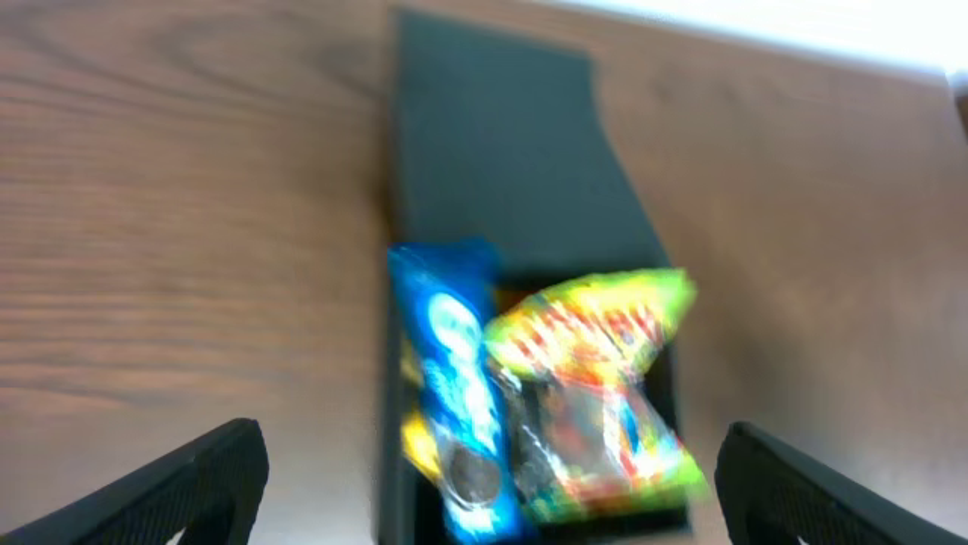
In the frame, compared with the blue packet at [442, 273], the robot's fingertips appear lower.
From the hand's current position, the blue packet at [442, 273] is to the left.
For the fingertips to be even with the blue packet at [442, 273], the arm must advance 6.7 in.
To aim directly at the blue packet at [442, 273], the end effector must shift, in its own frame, down.
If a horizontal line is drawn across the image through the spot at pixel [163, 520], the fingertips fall above it.
